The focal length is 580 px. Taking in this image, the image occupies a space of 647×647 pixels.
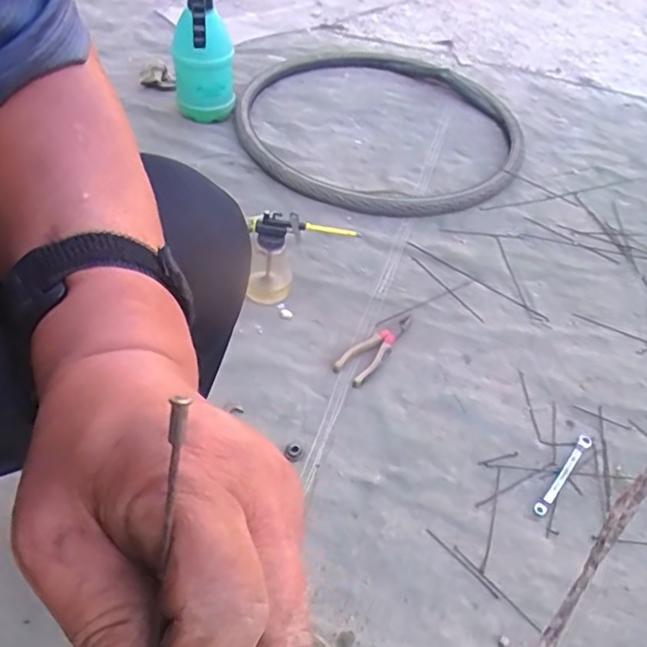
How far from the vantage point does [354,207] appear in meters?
1.063

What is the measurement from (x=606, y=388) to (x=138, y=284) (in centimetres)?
79.2

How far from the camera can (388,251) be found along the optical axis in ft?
3.342

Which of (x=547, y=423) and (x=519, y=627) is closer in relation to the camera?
(x=519, y=627)

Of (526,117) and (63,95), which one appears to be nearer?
(63,95)

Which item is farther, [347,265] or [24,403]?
[347,265]

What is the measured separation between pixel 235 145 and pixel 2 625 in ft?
3.036

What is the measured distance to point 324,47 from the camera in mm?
1576

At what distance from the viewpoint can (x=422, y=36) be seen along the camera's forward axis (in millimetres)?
1696

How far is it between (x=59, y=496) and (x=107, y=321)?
7.5 cm

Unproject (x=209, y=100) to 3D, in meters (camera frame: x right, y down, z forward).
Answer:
(-0.230, -0.450, 1.159)

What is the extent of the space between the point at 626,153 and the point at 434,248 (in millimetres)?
519

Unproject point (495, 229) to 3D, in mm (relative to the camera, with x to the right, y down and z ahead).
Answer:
(319, -175, 1070)

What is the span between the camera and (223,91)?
1175mm

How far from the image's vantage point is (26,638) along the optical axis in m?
0.594

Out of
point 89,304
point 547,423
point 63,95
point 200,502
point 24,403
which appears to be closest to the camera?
point 200,502

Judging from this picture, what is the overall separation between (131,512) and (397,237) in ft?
3.035

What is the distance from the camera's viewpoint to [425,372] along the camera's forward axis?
2.805 feet

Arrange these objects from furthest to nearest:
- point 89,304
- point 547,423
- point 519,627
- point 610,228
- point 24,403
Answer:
point 610,228
point 547,423
point 519,627
point 24,403
point 89,304

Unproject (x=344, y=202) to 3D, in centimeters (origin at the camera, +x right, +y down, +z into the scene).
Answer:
(3.9, -22.4, 106.7)

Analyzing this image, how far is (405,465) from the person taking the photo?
0.754m

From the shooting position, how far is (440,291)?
3.152ft

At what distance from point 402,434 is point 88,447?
0.656 meters
